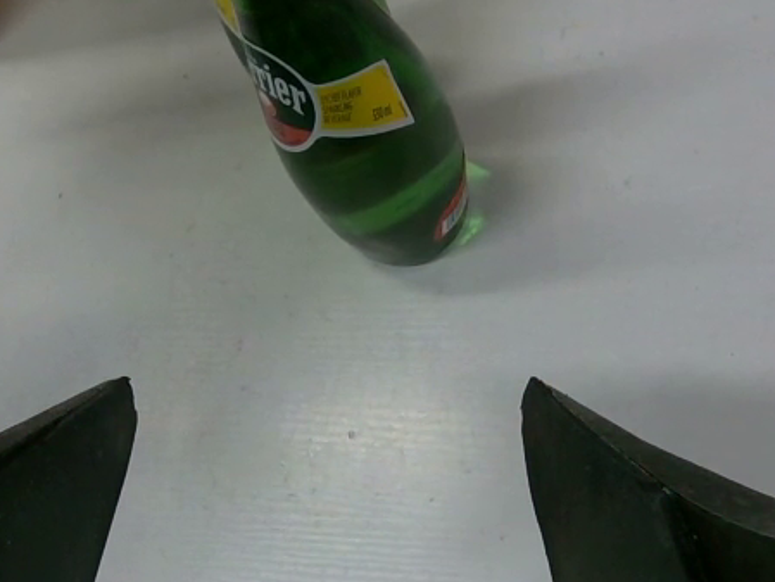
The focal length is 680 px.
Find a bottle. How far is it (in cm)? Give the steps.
Position in the image: (363, 130)
Edge pixels: (260, 101), (408, 39)
Span in pixels = √((408 − 260)² + (101 − 39)²) = 160 px
Physical span ≈ 5.2 cm
Depth = focal length × physical span / span in pixels = 680 × 5.2 / 160 = 22.1 cm
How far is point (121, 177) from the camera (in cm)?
39.7
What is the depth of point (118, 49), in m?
0.437
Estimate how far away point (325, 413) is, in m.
0.304
